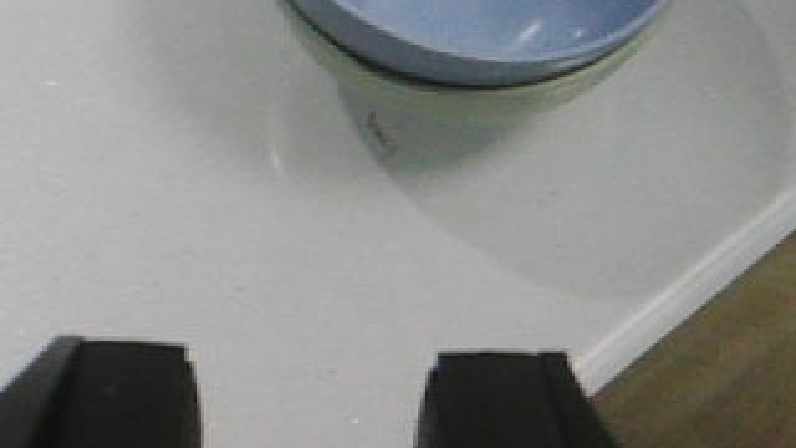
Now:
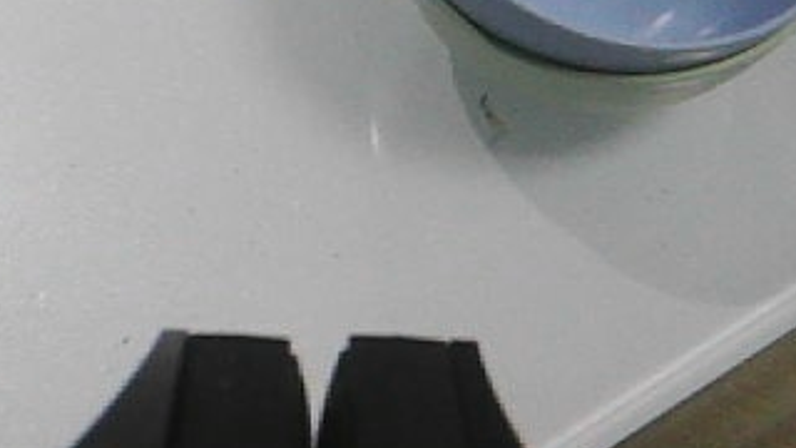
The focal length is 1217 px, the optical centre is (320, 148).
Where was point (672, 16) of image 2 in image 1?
[541, 25]
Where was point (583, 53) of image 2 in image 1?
[452, 70]
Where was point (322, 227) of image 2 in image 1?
[221, 261]
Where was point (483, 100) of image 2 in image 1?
[371, 119]
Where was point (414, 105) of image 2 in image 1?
[303, 130]
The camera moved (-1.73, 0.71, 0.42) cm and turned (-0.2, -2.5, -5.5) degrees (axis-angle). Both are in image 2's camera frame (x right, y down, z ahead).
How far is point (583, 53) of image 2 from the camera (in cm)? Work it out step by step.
Same point in image 1: (452, 70)
Lens distortion: small
Without the rotation = (452, 70) rotated by (0.2, 2.5, 5.5) degrees = (513, 81)
Disparity in x = 513 − 583 = -70 px
Pixels from centre = 513 − 320 = 193 px
Depth = (focal length × move right − pixels from centre × move ahead) / disparity = (1217 × (-1.73) − 193 × 0.42) / (-70) = (-2105.41 − 81.06) / (-70) = -2186.47 / (-70) = 31.2 cm
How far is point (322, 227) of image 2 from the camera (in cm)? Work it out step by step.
Same point in image 1: (221, 261)
Lens distortion: small
Without the rotation = (221, 261) rotated by (0.2, 2.5, 5.5) degrees = (264, 249)
Disparity in x = 264 − 322 = -58 px
Pixels from centre = 264 − 320 = -56 px
Depth = (focal length × move right − pixels from centre × move ahead) / disparity = (1217 × (-1.73) − (-56) × 0.42) / (-58) = (-2105.41 − (-23.52)) / (-58) = -2081.89 / (-58) = 35.9 cm
